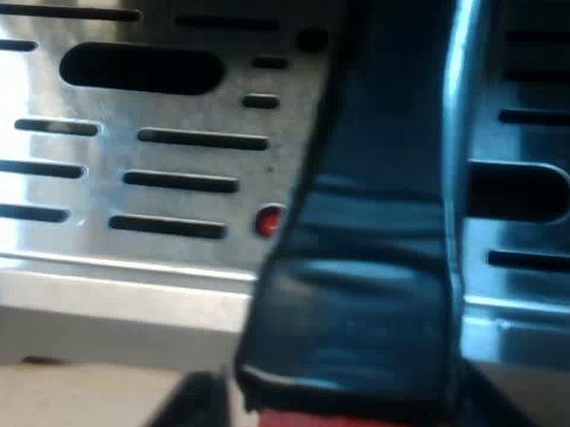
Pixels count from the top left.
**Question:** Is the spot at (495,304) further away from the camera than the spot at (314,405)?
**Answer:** yes

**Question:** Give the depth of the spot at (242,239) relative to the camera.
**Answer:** about 21.4 centimetres

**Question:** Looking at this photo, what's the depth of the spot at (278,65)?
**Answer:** about 24.8 centimetres

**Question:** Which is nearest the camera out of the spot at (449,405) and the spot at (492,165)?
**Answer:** the spot at (449,405)

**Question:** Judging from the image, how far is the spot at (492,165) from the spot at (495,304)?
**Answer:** about 4.5 centimetres

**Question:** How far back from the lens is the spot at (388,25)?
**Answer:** about 11.9 centimetres

